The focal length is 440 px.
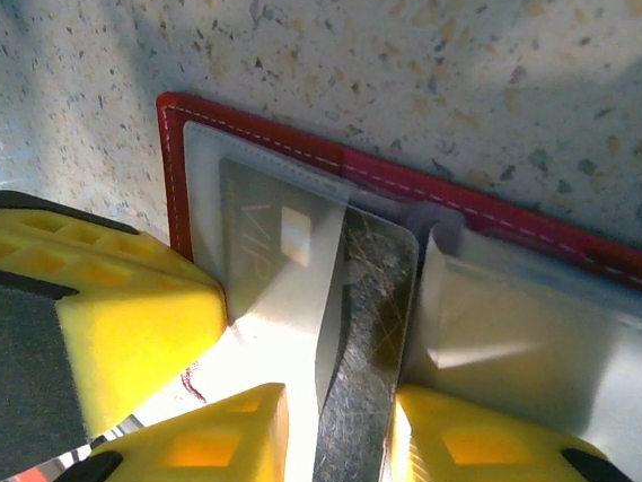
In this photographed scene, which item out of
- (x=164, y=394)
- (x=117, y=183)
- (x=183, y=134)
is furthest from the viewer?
(x=164, y=394)

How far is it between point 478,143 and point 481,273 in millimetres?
20

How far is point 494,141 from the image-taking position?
0.210 ft

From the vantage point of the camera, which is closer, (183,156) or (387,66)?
(387,66)

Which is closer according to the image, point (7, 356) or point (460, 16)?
point (460, 16)

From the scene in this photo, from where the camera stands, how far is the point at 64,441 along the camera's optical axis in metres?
0.098

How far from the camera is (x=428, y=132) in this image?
0.071 metres

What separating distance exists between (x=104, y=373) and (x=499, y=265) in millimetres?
83

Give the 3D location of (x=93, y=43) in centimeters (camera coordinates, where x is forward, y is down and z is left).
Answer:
(12.9, -5.7, 6.6)

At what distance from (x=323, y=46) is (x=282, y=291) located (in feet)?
0.171

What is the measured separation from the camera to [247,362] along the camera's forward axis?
4.92 inches

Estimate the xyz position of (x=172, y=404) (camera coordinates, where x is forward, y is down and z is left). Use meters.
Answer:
(0.205, 0.076, 0.069)

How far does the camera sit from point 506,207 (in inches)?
2.56

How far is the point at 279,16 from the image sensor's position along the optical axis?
3.19 inches

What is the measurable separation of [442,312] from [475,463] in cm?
2.3

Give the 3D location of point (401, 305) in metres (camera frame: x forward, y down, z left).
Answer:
(0.078, 0.011, -0.014)

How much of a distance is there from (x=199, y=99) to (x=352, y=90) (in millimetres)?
45

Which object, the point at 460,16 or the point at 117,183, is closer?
the point at 460,16

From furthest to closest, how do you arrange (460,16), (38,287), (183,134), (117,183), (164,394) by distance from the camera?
1. (164,394)
2. (117,183)
3. (183,134)
4. (38,287)
5. (460,16)

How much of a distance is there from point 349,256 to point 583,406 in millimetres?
44

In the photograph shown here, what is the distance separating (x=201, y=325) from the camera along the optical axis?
113 millimetres

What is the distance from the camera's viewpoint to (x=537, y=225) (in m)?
0.063

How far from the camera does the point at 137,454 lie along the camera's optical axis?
63 millimetres
